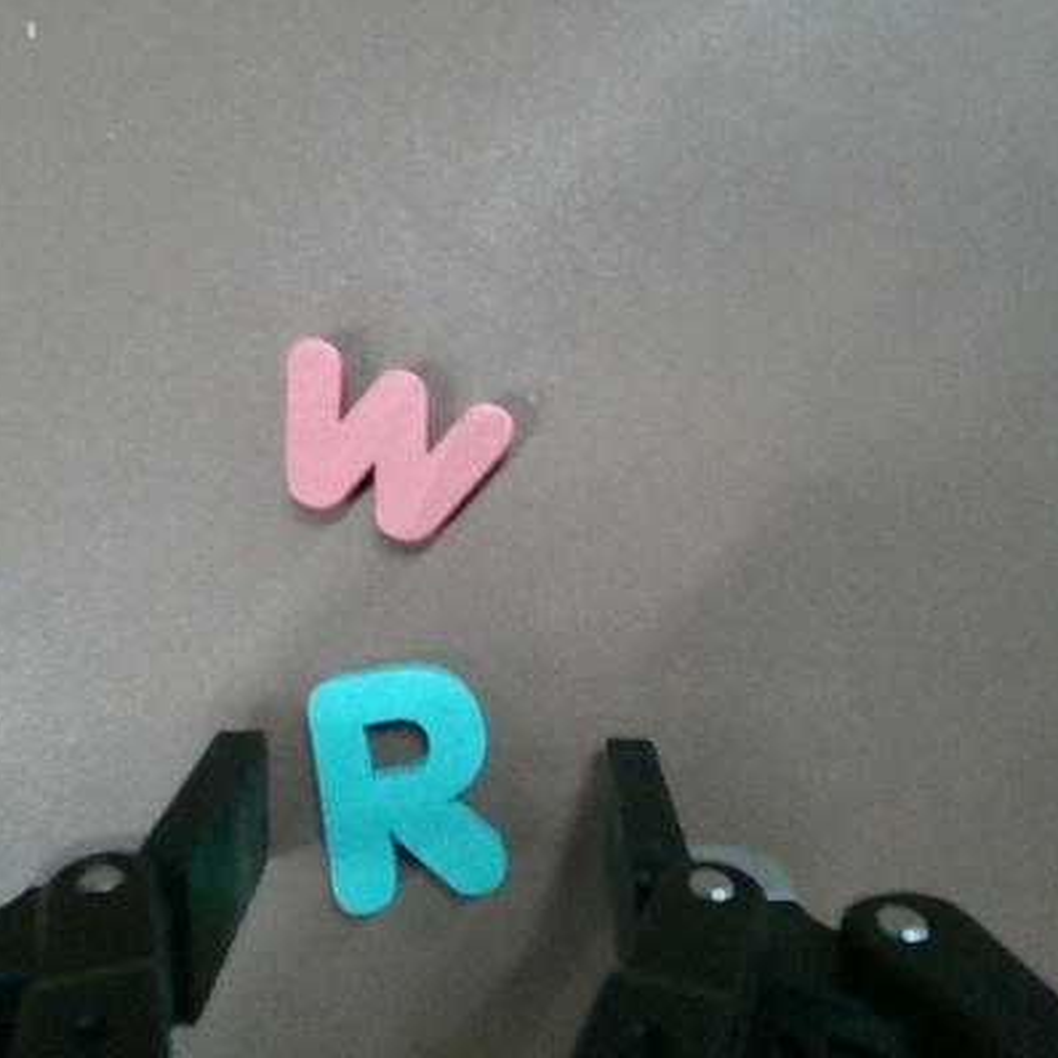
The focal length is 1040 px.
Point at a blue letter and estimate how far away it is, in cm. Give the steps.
Location: (374, 806)
Endpoints: (386, 666), (417, 859)
Span in pixels = sqrt((417 - 386)^2 + (859 - 666)^2) = 195 px
Physical span ≈ 2.8 cm
Distance from the camera = focal length * physical span / span in pixels = 1040 * 2.8 / 195 = 14.9 cm
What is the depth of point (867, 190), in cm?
16.8
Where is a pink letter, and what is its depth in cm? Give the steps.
Location: (379, 438)
Endpoints: (289, 413), (478, 484)
Span in pixels = sqrt((478 - 289)^2 + (484 - 413)^2) = 202 px
Physical span ≈ 3.0 cm
Distance from the camera = focal length * physical span / span in pixels = 1040 * 3.0 / 202 = 15.4 cm
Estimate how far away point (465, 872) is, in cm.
15.0
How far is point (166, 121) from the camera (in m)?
0.165
